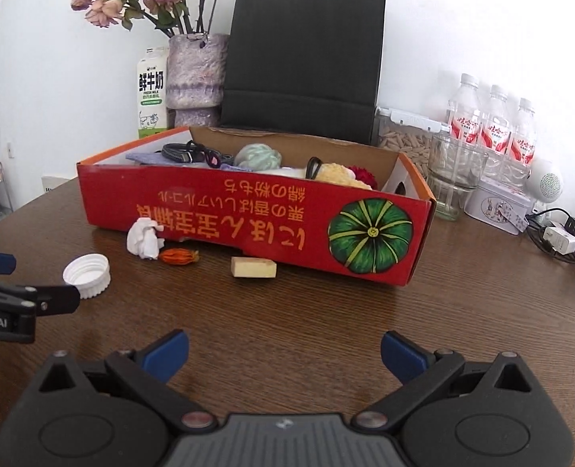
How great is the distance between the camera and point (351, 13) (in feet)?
1.132

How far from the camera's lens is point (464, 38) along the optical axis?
380mm

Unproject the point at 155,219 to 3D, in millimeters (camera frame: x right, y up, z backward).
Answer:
(-116, 14, -242)

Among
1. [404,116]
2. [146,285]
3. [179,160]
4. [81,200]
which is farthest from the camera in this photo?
[404,116]

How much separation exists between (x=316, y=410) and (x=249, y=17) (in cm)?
53.1

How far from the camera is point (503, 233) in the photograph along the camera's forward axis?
366 millimetres

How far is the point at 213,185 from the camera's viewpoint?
21.1cm

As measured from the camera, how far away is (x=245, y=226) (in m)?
0.222

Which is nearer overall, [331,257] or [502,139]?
[331,257]

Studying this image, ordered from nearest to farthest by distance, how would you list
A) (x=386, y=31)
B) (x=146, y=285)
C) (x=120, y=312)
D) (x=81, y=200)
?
1. (x=120, y=312)
2. (x=146, y=285)
3. (x=81, y=200)
4. (x=386, y=31)

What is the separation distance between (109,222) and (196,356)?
18.5 cm

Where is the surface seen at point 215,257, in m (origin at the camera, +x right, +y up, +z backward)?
(-0.061, -0.020, -0.248)

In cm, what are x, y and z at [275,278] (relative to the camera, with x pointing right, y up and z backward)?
(-0.9, -3.5, -23.0)

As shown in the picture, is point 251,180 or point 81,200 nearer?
point 251,180

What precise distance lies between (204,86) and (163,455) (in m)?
0.543

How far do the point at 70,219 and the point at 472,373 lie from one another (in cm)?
40.1

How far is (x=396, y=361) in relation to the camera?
110 millimetres

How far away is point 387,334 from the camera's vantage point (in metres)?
0.122

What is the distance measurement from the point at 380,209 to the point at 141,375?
0.167m

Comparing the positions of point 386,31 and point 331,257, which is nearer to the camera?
point 331,257

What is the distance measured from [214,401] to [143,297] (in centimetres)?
10.2

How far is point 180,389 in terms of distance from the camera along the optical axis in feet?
0.448

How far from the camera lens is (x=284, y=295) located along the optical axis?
0.214m
